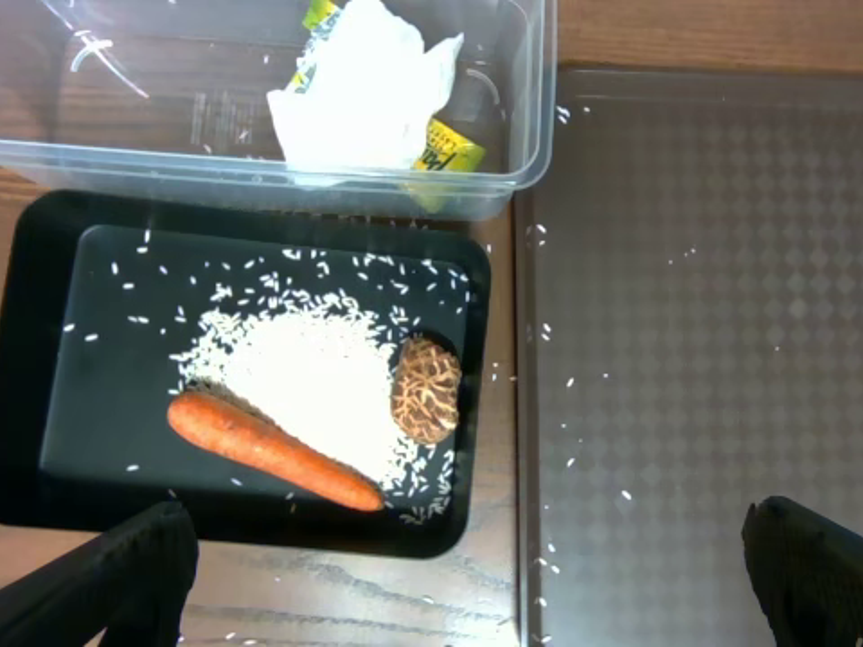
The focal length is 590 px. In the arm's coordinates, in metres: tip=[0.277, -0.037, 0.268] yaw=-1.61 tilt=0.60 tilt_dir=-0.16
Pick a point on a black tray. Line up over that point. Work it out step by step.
Black tray: at (74, 425)
Spot straight below the gripper: (431, 437)
Error right in the image ≈ -0.216 m
Error up in the image ≈ 0.004 m
Image right, in the arm's axes = (cos(yaw), sin(yaw)) = (cos(-1.61), sin(-1.61)) = (-0.039, -0.999)
Image up, in the arm's axes = (-sin(yaw), cos(yaw)) = (0.999, -0.039)
Move = error right * image right + error up * image up = -0.216 * (-0.039, -0.999) + 0.004 * (0.999, -0.039) = (0.012, 0.216) m
New position = tip + move = (0.277, -0.037) + (0.012, 0.216) = (0.289, 0.179) m
Length of the move = sqrt(0.012^2 + 0.216^2) = 0.216 m
Lined up before the move (within 0.02 m)? 0.216 >= 0.02, so no
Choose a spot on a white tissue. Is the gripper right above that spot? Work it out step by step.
White tissue: at (353, 123)
Spot straight below the gripper: (431, 437)
Error right in the image ≈ -0.050 m
Error up in the image ≈ 0.181 m
Image right, in the arm's axes = (cos(yaw), sin(yaw)) = (cos(-1.61), sin(-1.61)) = (-0.039, -0.999)
Image up, in the arm's axes = (-sin(yaw), cos(yaw)) = (0.999, -0.039)
Move = error right * image right + error up * image up = -0.050 * (-0.039, -0.999) + 0.181 * (0.999, -0.039) = (0.183, 0.043) m
New position = tip + move = (0.277, -0.037) + (0.183, 0.043) = (0.460, 0.006) m
Length of the move = sqrt(0.183^2 + 0.043^2) = 0.188 m
Lined up (within 0.02 m)? 0.188 >= 0.02, so no
